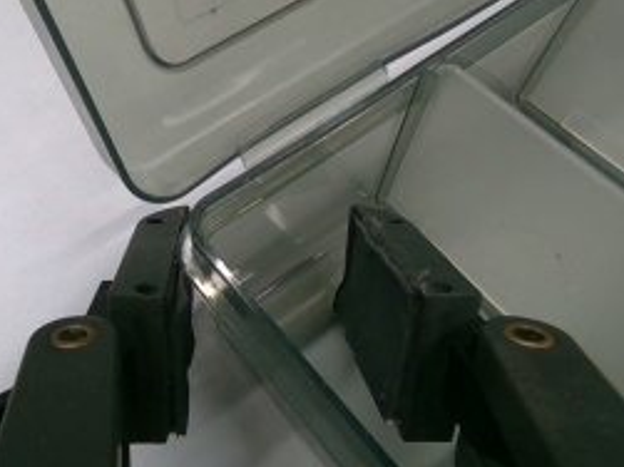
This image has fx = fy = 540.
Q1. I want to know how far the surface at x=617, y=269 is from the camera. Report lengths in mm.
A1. Roughly 86 millimetres

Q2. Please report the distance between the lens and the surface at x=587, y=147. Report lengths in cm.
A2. Roughly 13.7 centimetres

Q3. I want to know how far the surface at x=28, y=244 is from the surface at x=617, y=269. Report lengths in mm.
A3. Roughly 113 millimetres

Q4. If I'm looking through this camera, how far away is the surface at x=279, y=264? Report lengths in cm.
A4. Roughly 11.3 centimetres

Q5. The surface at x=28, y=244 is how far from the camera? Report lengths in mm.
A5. Roughly 116 millimetres

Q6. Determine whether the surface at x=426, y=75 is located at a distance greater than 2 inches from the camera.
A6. Yep

